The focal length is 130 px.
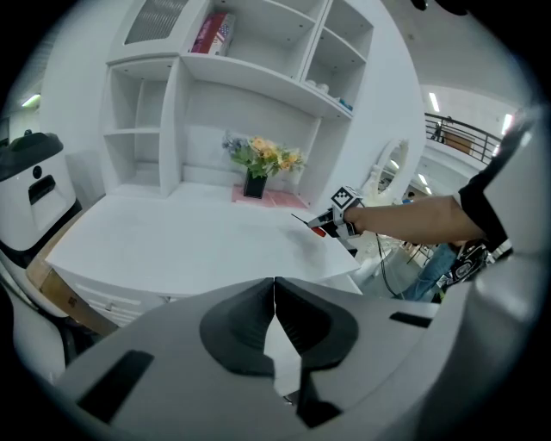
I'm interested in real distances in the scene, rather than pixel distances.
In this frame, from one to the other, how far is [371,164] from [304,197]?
790 mm

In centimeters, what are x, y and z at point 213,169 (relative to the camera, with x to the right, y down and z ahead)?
(-32.3, -25.8, 64.0)

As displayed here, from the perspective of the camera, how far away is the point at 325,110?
1.601 ft

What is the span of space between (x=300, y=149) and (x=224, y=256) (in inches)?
28.30

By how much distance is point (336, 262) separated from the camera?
1.346 ft

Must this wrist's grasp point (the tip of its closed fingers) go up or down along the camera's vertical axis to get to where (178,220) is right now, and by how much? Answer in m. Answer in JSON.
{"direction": "up", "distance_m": 0.041}

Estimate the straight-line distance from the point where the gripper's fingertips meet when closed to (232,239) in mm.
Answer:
290

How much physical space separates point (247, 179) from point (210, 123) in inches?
13.61

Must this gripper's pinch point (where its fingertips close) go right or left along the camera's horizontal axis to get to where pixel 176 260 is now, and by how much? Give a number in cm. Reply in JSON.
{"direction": "left", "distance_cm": 23.4}

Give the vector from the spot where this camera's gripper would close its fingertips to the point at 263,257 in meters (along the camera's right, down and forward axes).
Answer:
(-0.038, 0.058, 0.233)

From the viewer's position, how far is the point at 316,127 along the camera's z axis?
66.7 centimetres

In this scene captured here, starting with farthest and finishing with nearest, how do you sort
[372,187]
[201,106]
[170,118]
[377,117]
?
[372,187], [377,117], [201,106], [170,118]

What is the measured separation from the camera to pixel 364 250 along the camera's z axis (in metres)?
0.880

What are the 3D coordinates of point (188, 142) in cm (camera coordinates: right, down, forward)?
(-42.5, -37.3, 52.8)

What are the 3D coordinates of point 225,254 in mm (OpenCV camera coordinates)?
(-126, 97, 315)

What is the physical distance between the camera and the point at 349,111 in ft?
1.404

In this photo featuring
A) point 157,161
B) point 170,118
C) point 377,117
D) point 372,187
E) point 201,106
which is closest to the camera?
point 170,118

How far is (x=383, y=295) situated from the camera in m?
1.260

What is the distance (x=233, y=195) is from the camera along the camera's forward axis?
59.3cm

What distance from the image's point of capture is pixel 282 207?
2.127 feet

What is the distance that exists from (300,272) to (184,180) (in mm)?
704

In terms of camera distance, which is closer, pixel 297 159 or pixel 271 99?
pixel 297 159

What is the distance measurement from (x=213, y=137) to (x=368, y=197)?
135.9 centimetres

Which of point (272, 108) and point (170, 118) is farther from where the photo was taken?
point (272, 108)

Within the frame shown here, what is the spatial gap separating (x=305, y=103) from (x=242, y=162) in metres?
0.414

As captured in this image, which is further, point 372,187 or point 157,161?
point 372,187

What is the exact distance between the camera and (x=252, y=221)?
477 mm
